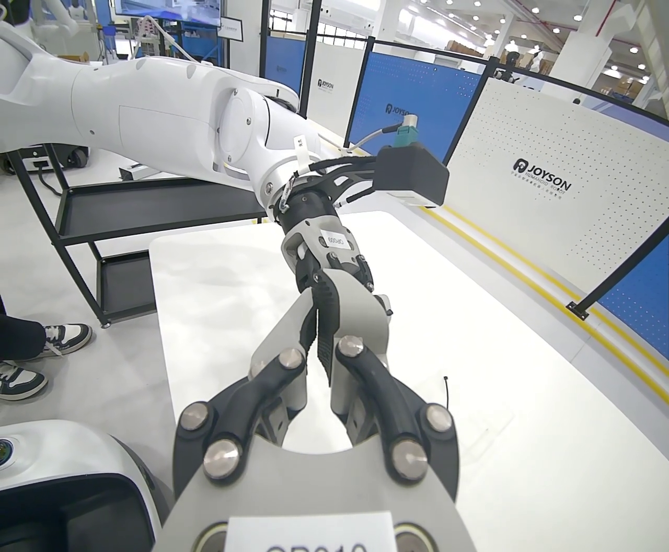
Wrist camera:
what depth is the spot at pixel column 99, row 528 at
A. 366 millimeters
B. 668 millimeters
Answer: A
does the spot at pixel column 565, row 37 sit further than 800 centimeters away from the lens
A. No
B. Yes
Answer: A
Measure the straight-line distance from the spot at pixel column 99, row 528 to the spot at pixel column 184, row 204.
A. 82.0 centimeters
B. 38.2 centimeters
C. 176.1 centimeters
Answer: A
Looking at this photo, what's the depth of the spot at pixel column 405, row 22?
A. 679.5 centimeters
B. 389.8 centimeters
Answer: B
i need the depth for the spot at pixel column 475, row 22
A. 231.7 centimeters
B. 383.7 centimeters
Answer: B
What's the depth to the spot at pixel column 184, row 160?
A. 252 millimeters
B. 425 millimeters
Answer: A
